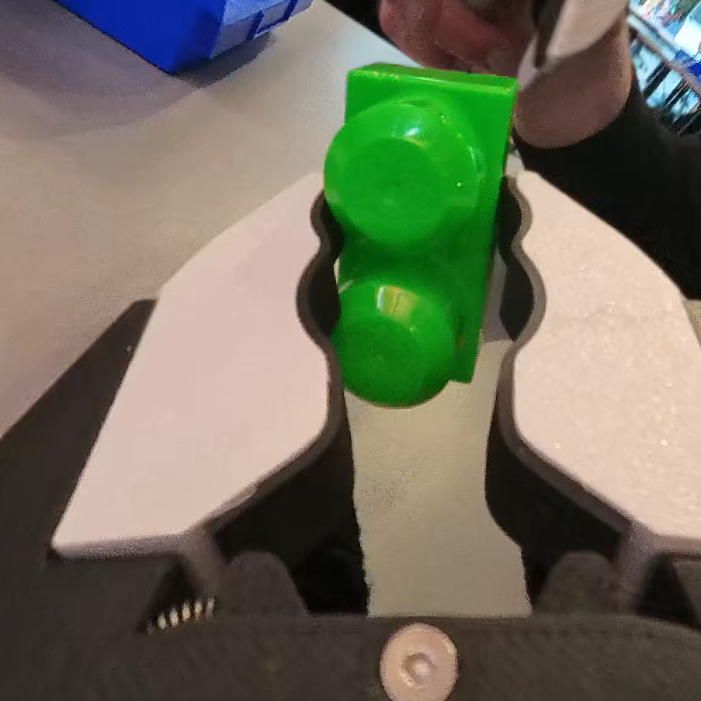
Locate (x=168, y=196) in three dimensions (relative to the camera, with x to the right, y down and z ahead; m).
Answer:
(-0.086, -0.076, 0.303)

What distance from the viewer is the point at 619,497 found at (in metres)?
0.067

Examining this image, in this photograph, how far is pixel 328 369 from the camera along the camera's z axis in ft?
0.272

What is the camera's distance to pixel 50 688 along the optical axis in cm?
6.0

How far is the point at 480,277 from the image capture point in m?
0.120

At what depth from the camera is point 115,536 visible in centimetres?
7.0

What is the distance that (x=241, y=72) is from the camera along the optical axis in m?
0.422

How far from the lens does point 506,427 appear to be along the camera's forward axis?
0.074m

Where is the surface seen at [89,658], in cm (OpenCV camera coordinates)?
(-2.1, 2.5, 6.2)

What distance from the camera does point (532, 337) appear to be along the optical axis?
0.084m

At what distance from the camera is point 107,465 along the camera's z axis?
76 millimetres
